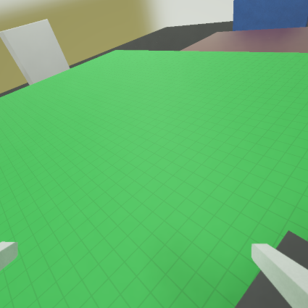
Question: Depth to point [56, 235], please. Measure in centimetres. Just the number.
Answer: 24.9

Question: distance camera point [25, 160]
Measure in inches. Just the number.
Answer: 15.8

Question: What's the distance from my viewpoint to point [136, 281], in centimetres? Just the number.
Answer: 19.0

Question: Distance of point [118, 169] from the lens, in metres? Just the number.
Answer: 0.321

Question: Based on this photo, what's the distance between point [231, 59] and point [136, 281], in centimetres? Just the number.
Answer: 62.4

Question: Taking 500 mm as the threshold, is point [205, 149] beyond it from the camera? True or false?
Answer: False.

